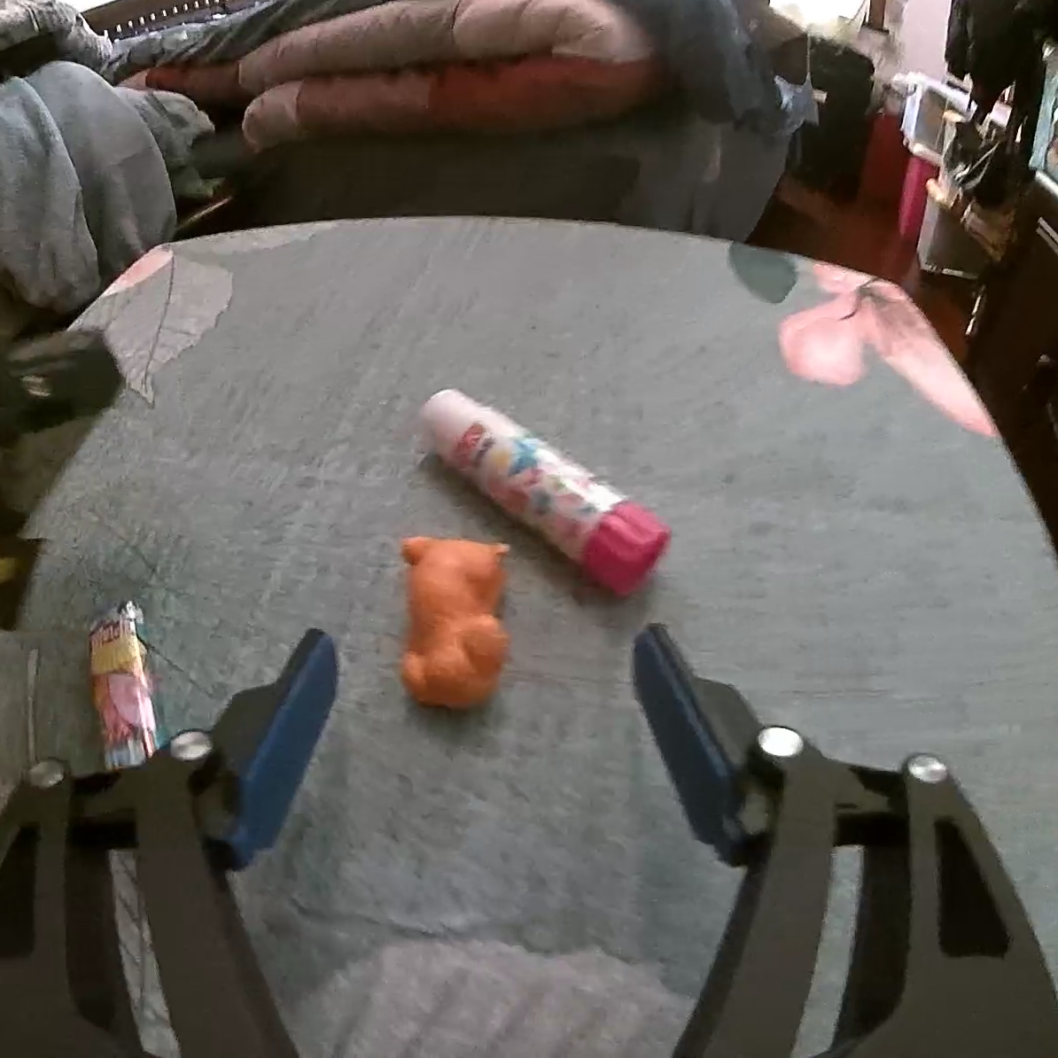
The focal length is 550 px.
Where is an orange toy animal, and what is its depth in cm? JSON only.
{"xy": [455, 634], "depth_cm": 12.2}
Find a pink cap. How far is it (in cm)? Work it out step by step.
Position in the image: (626, 548)
Opposite edges: (601, 583), (649, 511)
Apparent size = √((649 - 601)² + (583 - 511)²) = 87 px
Actual size ≈ 2.3 cm
Distance = focal length × actual size / apparent size = 550 × 2.3 / 87 = 14.5 cm
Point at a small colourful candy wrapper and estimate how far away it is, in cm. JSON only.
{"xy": [122, 687], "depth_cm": 12.1}
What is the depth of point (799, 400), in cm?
19.9
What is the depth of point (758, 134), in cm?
74.9
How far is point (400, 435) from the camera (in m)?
0.192
